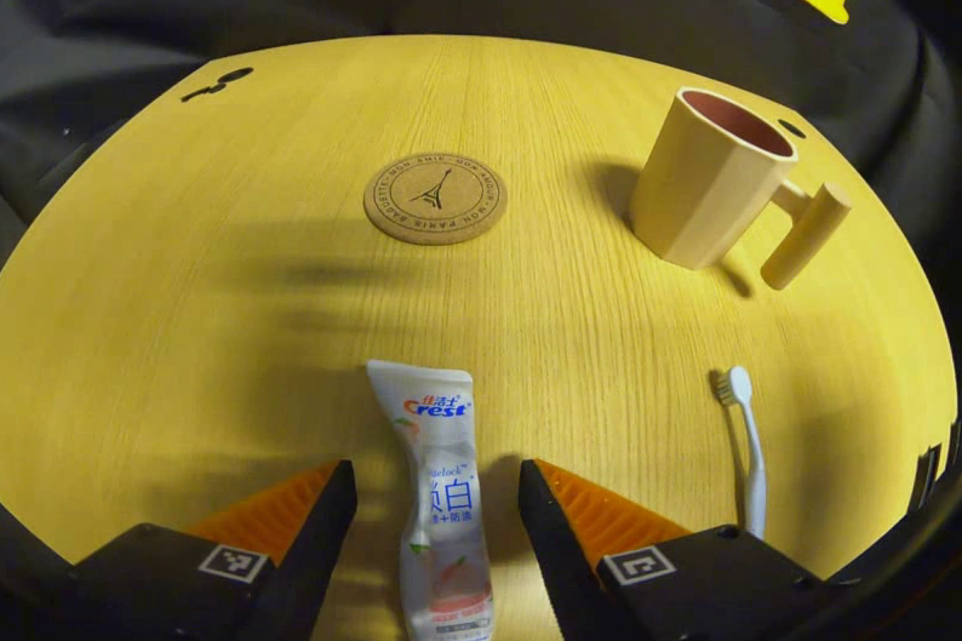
**Question:** Sorting the image centre and the cup located at x=719, y=162 by x descending, which comes first, the object or the centre?
A: the object B: the centre
**Answer:** A

**Question:** A vertical line sweeps across the photo from left to right. Which does it reach last, the toothbrush located at x=736, y=389 or the small white toothpaste tube located at x=439, y=435?
A: the toothbrush B: the small white toothpaste tube
**Answer:** A

**Question:** Going to the cup located at x=719, y=162 after the small white toothpaste tube located at x=439, y=435, would the gripper head left or right?
A: left B: right
**Answer:** B

**Question:** A horizontal line sweeps down the photo from the top edge. Which of the small white toothpaste tube located at x=439, y=435 or the cup located at x=719, y=162 does it touch first?
A: the small white toothpaste tube B: the cup
**Answer:** B

**Question:** Scanning the photo from top to bottom, which of the small white toothpaste tube located at x=439, y=435 or the cup located at x=719, y=162 would you reach first?
A: the cup B: the small white toothpaste tube
**Answer:** A

